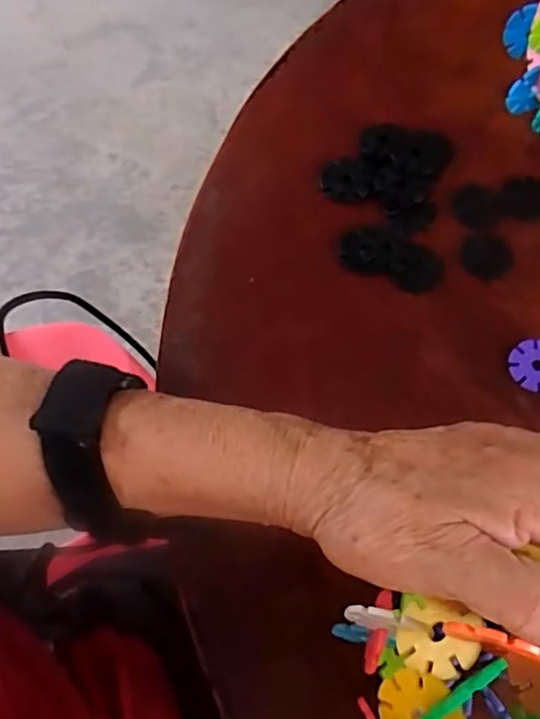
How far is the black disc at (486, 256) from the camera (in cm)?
36.6
